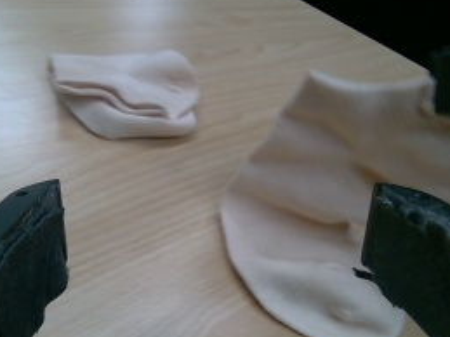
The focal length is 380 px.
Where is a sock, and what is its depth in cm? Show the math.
Pixel: (360, 134)
Opposite edges: (275, 317), (433, 84)
Span in pixels = √((433 - 275)² + (317 - 84)²) = 282 px
Physical span ≈ 11.3 cm
Depth = focal length · physical span / span in pixels = 380 · 11.3 / 282 = 15.2 cm
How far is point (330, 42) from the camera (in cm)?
45.9
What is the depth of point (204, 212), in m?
0.203
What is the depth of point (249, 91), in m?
0.316
